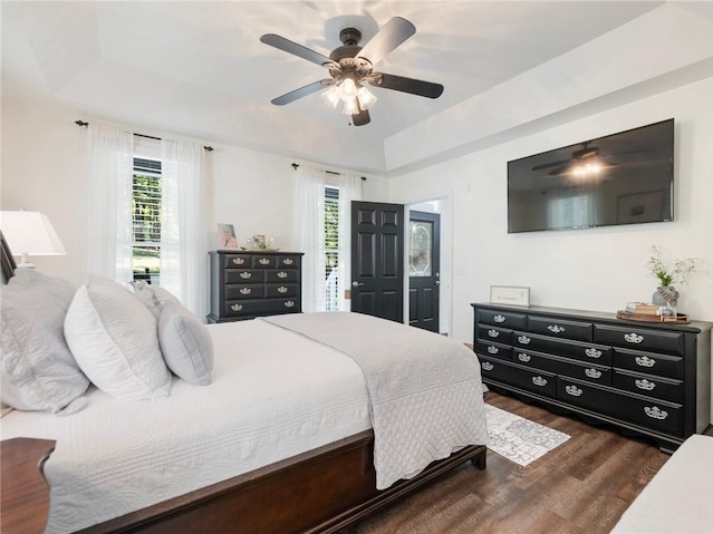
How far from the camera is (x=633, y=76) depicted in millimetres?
2498

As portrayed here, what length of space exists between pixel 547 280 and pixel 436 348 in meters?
2.20

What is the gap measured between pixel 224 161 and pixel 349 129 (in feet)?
5.37

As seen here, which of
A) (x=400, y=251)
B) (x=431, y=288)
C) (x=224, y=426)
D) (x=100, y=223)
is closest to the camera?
(x=224, y=426)

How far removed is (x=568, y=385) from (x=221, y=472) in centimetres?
268

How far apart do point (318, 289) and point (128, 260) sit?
2176 mm

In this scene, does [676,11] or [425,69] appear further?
[425,69]

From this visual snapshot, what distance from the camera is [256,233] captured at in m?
4.18

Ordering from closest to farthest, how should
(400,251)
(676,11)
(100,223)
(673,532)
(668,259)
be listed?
(673,532), (676,11), (668,259), (100,223), (400,251)

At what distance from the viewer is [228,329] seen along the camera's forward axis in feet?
7.67

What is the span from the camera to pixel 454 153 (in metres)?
4.16

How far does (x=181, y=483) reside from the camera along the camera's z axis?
3.57ft

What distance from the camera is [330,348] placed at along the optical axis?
5.85 ft

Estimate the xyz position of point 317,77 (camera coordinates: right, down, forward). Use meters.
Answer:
(-0.37, -1.78, 3.15)

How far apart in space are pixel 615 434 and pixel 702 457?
66.2 inches

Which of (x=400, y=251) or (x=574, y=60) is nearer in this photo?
(x=574, y=60)

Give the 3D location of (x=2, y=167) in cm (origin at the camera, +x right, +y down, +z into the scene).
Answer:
(-304, -85, 289)

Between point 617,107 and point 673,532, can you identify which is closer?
point 673,532

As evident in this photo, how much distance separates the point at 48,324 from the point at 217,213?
9.93 ft

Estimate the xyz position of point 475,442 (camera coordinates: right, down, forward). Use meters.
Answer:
(0.68, 1.00, 1.90)

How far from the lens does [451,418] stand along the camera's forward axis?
179 centimetres

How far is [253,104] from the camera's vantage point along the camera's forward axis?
3.71 m

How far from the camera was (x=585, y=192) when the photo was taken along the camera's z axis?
9.87 feet
